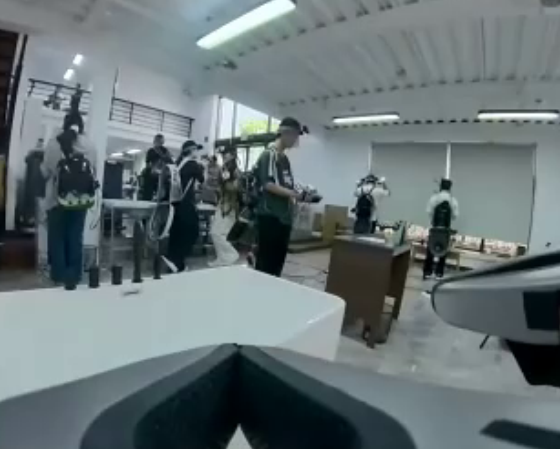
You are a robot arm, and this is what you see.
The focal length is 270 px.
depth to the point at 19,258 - 214.0 cm
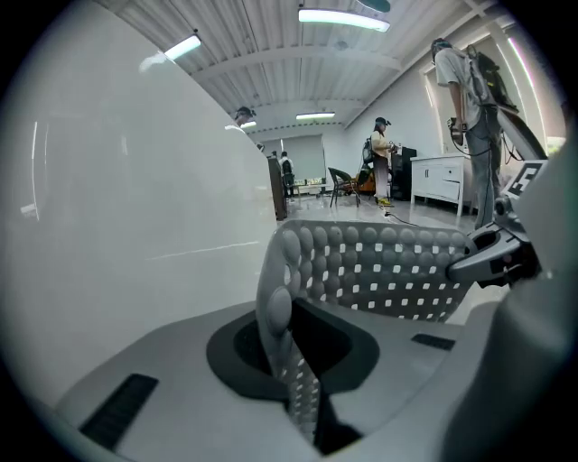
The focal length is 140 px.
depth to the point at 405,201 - 228.0 cm
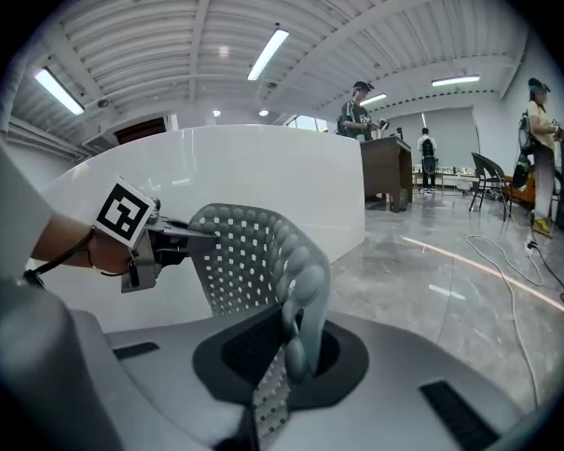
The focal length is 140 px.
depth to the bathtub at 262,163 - 39.0 cm
